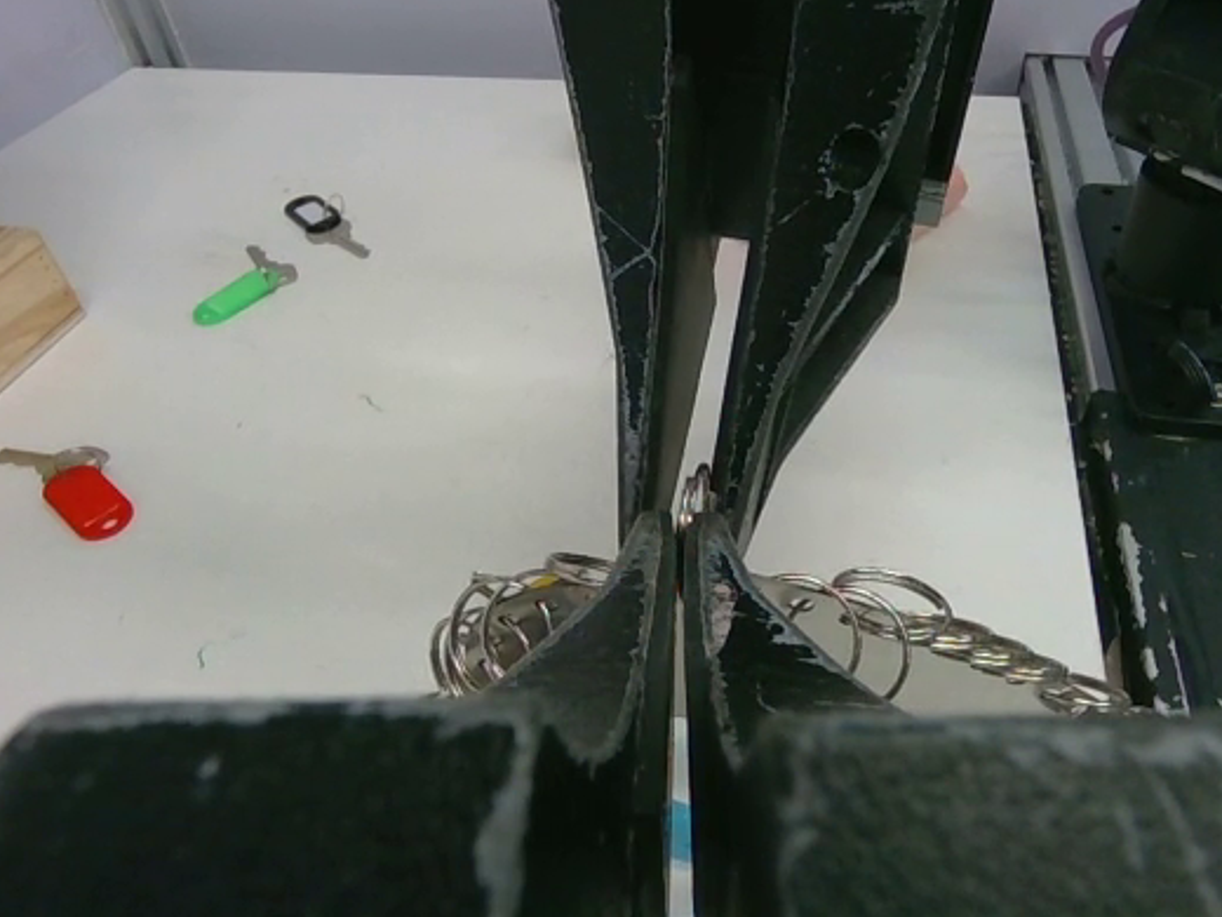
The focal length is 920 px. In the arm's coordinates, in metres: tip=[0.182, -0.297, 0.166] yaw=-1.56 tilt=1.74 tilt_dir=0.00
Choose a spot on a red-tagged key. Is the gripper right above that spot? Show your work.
Red-tagged key: at (83, 497)
Going straight down, the gripper lands at: (733, 911)
Error right in the image ≈ -0.259 m
Error up in the image ≈ 0.162 m
Image right, in the arm's axes = (cos(yaw), sin(yaw)) = (cos(-1.56), sin(-1.56)) = (0.011, -1.000)
Image up, in the arm's axes = (-sin(yaw), cos(yaw)) = (1.000, 0.011)
Move = error right · image right + error up · image up = -0.259 · (0.011, -1.000) + 0.162 · (1.000, 0.011) = (0.159, 0.261) m
Goal = tip + move = (0.182, -0.297) + (0.159, 0.261) = (0.341, -0.036) m
Length of the move = √(0.159² + 0.261²) = 0.306 m
Lined up (within 0.02 m)? 0.306 ≥ 0.02, so no
